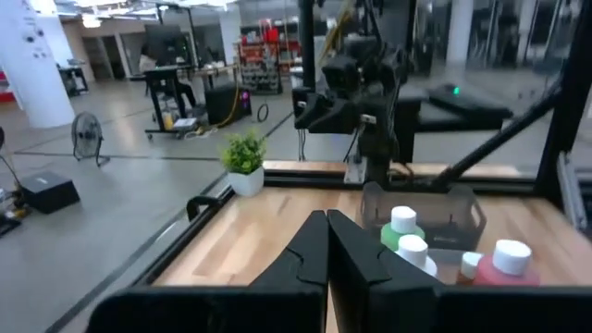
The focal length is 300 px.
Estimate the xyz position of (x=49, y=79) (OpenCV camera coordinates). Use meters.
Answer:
(-3.996, -1.450, 4.747)

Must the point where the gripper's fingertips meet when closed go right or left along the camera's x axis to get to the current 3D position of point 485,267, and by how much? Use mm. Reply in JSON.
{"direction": "right", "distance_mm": 176}

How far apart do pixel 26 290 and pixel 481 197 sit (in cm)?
255.6

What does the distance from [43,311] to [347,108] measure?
2178 millimetres

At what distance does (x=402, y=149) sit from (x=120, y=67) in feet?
19.841

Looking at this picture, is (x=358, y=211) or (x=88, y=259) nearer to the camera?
(x=358, y=211)

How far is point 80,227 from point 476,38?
17.558 ft

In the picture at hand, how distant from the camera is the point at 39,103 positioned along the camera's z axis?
4697mm

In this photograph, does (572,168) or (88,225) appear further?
(88,225)

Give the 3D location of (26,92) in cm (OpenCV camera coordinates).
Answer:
(-420.4, -119.6, 457.3)

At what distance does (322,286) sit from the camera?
58 mm

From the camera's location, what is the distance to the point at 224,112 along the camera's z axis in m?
4.991

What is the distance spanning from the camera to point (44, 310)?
1.719m

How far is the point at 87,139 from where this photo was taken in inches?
160.31

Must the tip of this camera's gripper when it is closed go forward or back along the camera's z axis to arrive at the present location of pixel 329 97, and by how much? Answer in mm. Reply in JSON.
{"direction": "forward", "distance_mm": 415}

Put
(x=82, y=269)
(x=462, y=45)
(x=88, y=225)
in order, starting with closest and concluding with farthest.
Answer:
(x=82, y=269) → (x=88, y=225) → (x=462, y=45)

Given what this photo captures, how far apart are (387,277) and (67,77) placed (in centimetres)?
706.4

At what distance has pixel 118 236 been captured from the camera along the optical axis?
2370 millimetres

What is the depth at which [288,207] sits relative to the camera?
725 mm

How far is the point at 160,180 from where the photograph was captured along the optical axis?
3315mm

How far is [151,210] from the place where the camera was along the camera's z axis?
271.0 centimetres

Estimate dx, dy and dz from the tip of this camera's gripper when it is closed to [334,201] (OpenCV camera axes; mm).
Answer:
(77, 59, 628)

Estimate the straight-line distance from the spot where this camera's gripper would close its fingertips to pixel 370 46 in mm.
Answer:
487

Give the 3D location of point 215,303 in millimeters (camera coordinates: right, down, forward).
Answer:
(-10, 16, 35)

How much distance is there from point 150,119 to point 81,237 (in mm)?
3396

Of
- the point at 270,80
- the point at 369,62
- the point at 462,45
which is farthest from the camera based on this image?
the point at 270,80

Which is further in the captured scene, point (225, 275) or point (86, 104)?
point (86, 104)
